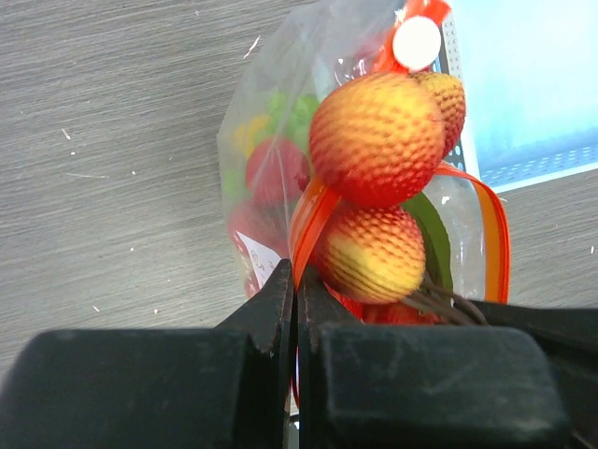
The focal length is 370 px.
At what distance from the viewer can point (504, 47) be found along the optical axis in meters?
0.357

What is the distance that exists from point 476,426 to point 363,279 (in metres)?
0.082

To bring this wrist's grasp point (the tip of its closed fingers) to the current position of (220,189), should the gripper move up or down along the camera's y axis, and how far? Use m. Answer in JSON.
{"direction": "up", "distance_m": 0.052}

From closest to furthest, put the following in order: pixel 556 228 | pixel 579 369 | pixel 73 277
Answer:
pixel 579 369
pixel 73 277
pixel 556 228

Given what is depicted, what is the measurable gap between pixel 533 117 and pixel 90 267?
46.6cm

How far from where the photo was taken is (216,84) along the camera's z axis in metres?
0.336

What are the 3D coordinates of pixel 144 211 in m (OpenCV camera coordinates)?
(-0.147, -0.013, 0.346)

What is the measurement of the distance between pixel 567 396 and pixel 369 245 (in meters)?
0.066

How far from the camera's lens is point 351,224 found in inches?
4.43

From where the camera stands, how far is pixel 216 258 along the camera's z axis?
0.360 meters

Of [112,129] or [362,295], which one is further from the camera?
[112,129]

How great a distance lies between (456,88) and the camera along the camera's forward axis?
11.9 centimetres

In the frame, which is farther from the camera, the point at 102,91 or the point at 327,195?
the point at 102,91

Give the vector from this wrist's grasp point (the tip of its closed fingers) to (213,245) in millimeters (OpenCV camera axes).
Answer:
(-81, 2, 208)

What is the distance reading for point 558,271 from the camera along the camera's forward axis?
0.403 metres

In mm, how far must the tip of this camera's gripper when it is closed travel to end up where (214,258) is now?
226

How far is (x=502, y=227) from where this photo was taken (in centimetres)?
18.9

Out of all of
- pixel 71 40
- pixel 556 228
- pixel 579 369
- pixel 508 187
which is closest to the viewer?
pixel 579 369

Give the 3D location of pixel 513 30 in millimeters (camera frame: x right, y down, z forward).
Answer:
(210, -192, 355)

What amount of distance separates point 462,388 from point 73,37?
0.399 metres

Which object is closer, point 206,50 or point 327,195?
point 327,195

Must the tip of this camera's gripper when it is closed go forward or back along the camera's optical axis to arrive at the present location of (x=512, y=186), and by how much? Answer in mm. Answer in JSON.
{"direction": "forward", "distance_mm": 144}

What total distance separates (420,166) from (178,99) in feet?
0.960

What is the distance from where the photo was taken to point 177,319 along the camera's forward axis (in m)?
0.365

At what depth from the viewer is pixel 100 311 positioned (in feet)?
1.165

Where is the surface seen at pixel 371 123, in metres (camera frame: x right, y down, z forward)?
(0.019, -0.027, 0.097)

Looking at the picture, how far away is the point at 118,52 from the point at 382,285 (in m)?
0.331
